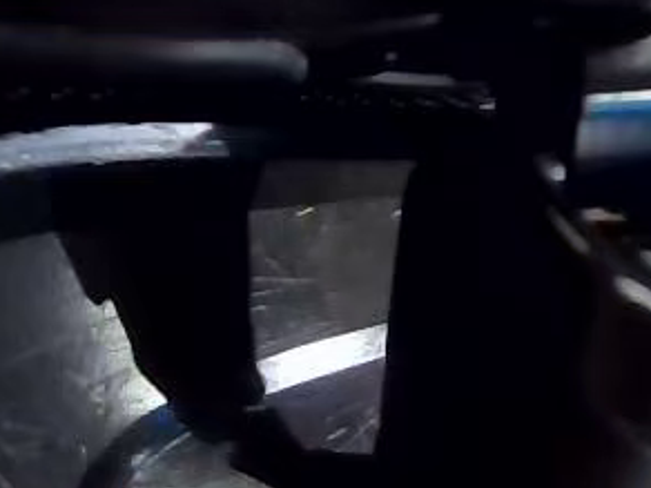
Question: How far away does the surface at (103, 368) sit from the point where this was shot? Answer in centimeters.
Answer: 9.6 centimeters

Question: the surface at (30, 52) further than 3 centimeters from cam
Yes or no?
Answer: yes

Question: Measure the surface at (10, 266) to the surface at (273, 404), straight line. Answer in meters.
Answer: 0.045 meters

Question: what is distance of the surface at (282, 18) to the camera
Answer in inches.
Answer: 2.0 inches

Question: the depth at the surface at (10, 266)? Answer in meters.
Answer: 0.084 meters

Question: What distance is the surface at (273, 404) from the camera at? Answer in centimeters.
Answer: 10.4 centimeters

